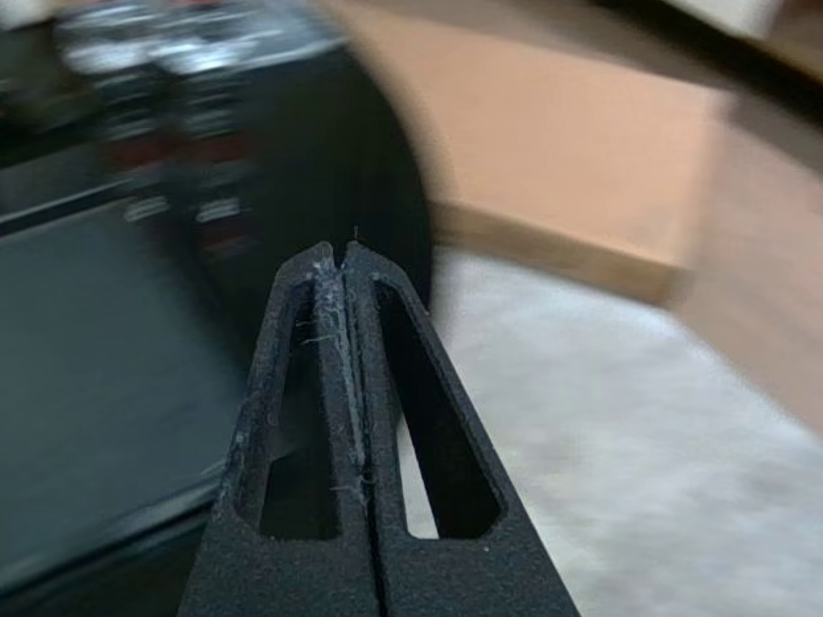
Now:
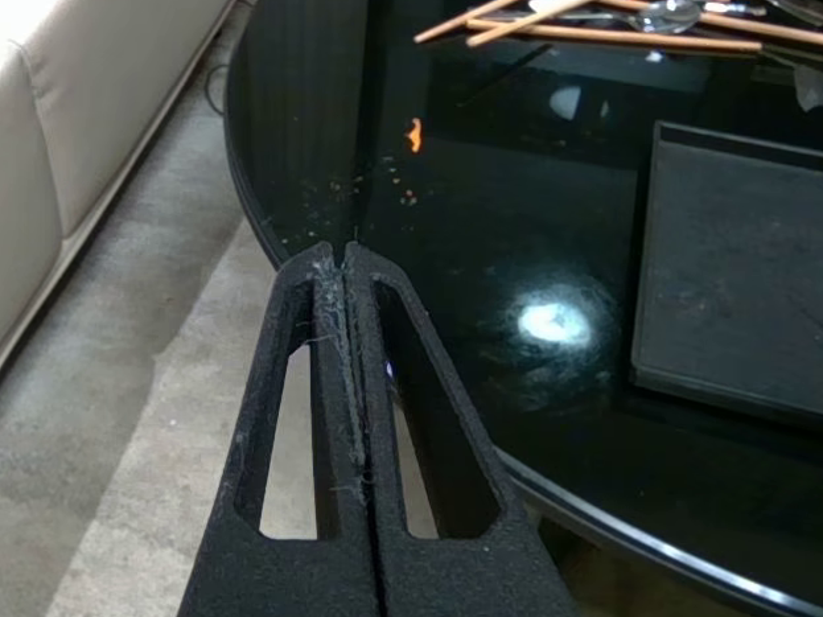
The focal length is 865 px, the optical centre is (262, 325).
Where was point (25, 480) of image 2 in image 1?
out of view
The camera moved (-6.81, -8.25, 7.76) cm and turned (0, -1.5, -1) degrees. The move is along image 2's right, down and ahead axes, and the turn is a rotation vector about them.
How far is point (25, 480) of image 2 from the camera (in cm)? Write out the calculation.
In image 1: out of view, so can't triangulate
Estimated depth ≈ 97.8 cm
